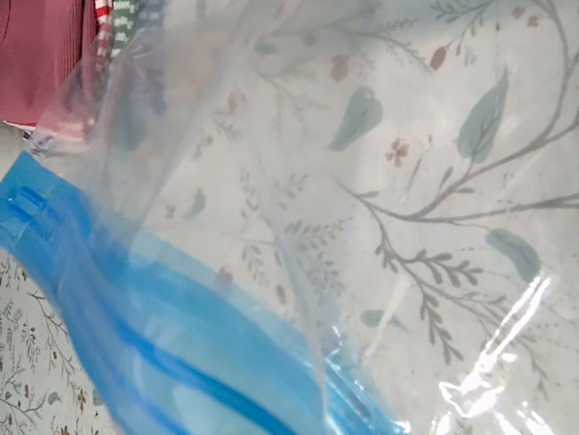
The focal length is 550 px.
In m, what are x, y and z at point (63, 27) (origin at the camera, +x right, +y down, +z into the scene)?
(-0.143, -0.114, 0.361)

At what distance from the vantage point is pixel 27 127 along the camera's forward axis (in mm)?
439

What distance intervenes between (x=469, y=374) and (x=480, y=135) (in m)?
0.078

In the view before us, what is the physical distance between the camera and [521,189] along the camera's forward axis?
0.584 feet

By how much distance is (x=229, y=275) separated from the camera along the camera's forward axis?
0.302 m

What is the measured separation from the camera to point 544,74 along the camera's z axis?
17.2cm

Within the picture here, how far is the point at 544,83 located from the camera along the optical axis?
6.76 inches

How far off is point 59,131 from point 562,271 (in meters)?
0.347

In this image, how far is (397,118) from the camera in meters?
0.216

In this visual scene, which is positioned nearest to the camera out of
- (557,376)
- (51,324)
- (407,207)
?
(557,376)

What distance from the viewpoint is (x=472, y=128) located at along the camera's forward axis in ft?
0.629

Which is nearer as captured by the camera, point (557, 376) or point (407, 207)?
point (557, 376)

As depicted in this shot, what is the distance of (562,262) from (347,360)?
0.334 feet

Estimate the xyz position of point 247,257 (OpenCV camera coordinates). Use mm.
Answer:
(-21, 18, 290)

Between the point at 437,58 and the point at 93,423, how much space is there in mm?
361

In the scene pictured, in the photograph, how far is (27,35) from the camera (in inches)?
16.22

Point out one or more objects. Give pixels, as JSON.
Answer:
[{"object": "blue zip strip", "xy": [164, 363]}]

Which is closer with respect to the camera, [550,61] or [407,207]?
[550,61]
